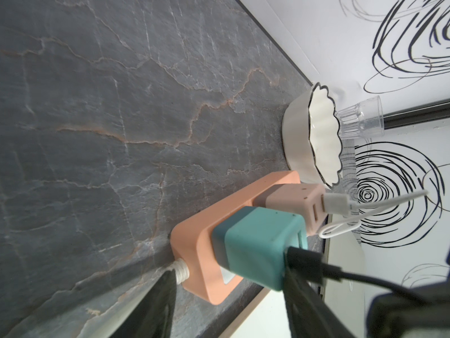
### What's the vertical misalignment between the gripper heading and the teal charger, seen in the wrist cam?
1.1cm up.

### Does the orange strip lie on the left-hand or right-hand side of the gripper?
Left.

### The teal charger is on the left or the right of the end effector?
Right.

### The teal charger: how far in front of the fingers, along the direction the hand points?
Around 0.7cm.

